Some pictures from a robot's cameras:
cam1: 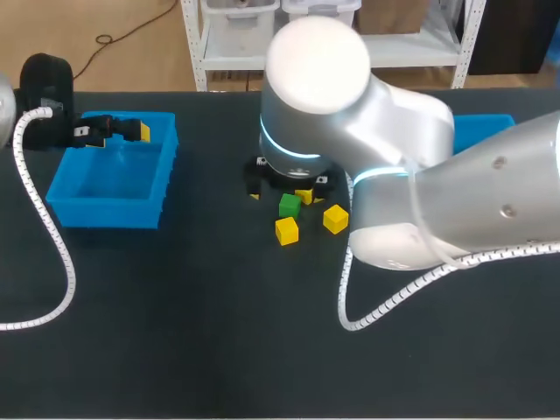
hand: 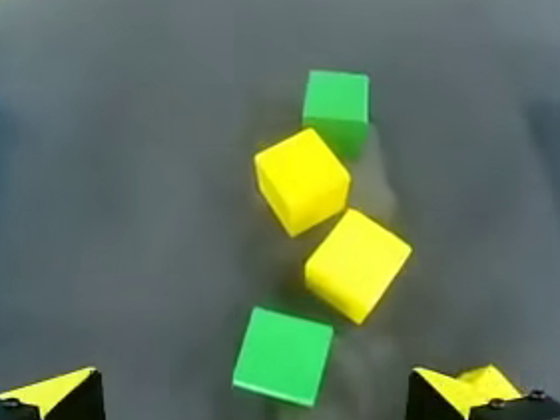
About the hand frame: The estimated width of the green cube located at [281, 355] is three centimetres.
